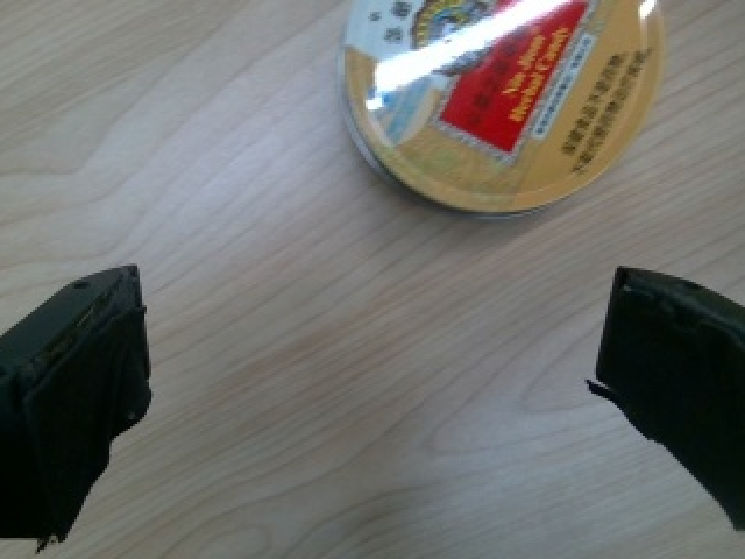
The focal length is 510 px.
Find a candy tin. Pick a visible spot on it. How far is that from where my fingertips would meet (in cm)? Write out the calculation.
Where the fingertips would meet: pixel (364, 313), depth ~ 11.4 cm
Candy tin: pixel (501, 87), depth ~ 10.9 cm
Ahead = object depth - fingertip depth = 10.9 - 11.4 = -0.5 cm
Right of the fingertips ~ 2.9 cm
Down from the fingertips ~ -4.9 cm
Distance = sqrt(ahead**2 + right**2 + down**2) = sqrt((-0.5)**2 + 2.9**2 + (-4.9)**2) = 5.7 cm
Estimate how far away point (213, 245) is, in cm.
14.0
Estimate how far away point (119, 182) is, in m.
0.14
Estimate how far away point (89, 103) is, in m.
0.14
